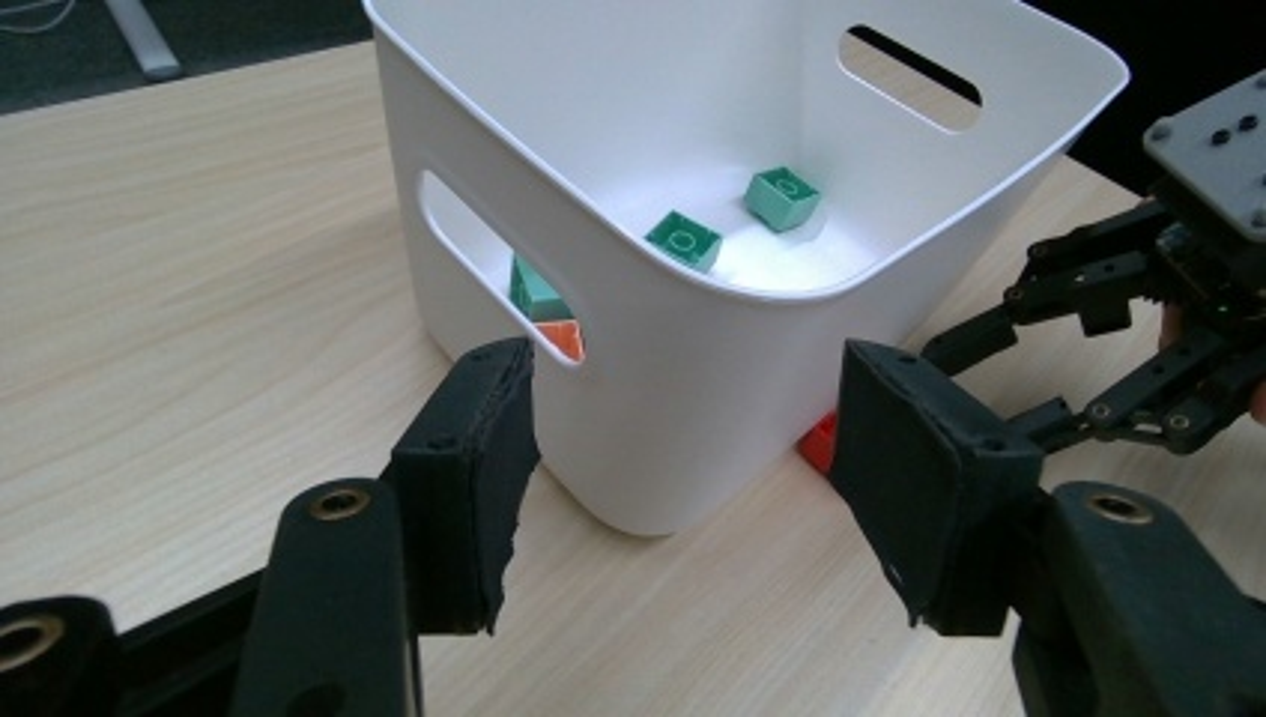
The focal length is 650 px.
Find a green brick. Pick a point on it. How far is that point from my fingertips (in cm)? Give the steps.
Where the fingertips would meet: pixel (687, 401), depth ≈ 11.4 cm
Green brick: pixel (780, 198), depth ≈ 36.7 cm
Ahead = object depth - fingertip depth = 36.7 - 11.4 = 25.3 cm
Right of the fingertips ≈ 7.4 cm
Down from the fingertips ≈ -9.8 cm
Total distance = √(ahead² + right² + down²) = √(25.3² + 7.4² + (-9.8)²) = 28.1 cm
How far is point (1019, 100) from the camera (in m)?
0.294
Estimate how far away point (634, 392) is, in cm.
17.6
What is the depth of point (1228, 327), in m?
0.224
